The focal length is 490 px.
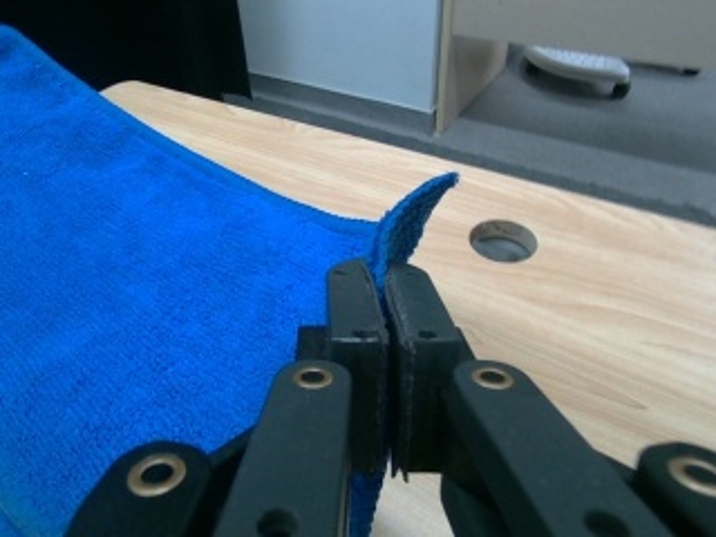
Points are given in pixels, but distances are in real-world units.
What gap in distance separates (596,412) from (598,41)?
4.235 feet

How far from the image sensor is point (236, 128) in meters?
0.524

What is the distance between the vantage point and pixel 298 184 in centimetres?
44.1

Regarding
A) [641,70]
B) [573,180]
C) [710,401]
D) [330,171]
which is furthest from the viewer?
[641,70]

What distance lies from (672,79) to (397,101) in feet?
3.350

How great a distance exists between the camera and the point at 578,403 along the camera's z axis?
27.7cm

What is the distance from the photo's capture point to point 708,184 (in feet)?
4.485

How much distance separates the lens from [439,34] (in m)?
1.431

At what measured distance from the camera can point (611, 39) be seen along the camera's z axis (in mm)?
1254

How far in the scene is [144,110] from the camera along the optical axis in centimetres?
56.8

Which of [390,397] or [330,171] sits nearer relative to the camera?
[390,397]

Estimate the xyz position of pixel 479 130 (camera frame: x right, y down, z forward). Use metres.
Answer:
(0.399, -0.454, 1.625)

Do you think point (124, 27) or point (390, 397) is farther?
point (124, 27)

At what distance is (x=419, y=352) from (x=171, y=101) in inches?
23.57

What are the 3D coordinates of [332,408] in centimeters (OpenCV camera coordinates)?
(-0.3, 1.8, 6.4)

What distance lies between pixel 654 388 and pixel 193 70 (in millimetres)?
1776

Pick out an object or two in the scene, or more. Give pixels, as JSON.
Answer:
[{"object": "blue cloth", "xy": [135, 291]}]

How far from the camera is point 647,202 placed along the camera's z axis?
4.337 ft
